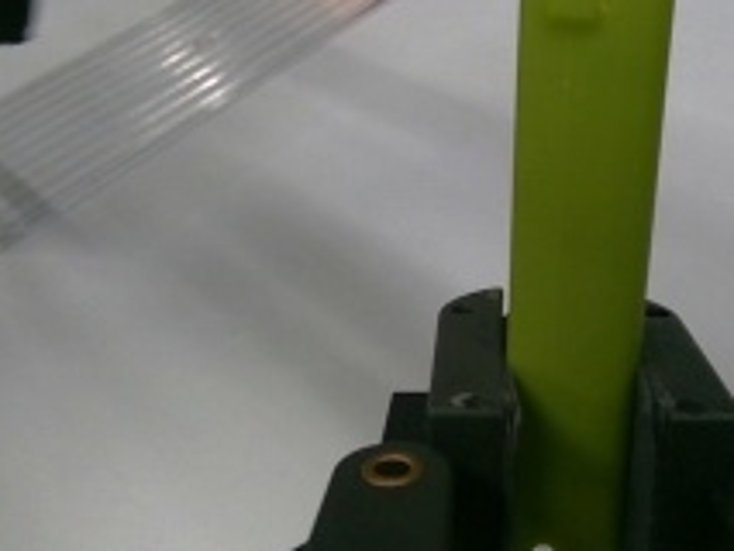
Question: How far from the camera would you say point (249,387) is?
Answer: 21.3cm

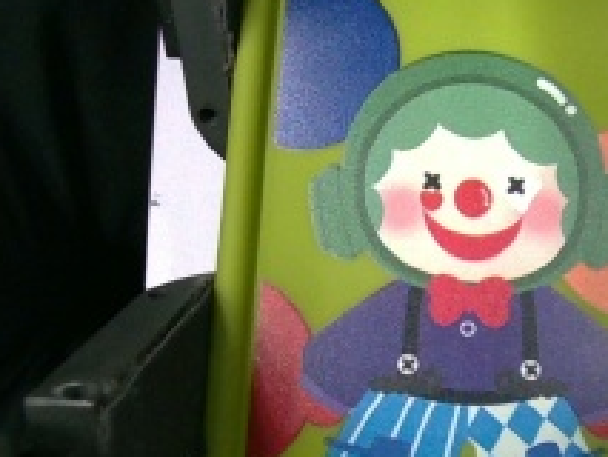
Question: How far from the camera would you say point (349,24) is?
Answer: 9.1cm

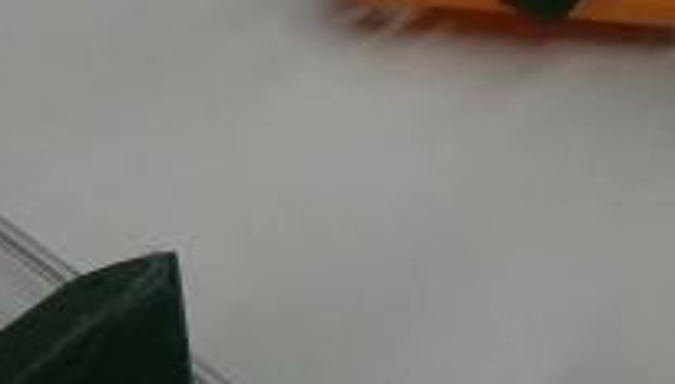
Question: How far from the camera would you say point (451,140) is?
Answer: 25.1cm

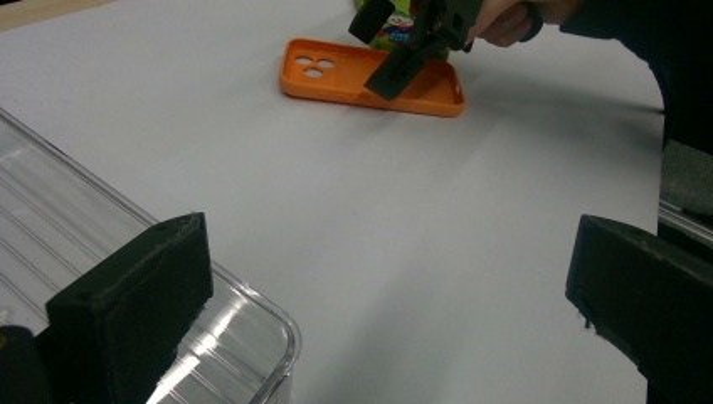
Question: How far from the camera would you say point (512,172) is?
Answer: 27.1cm

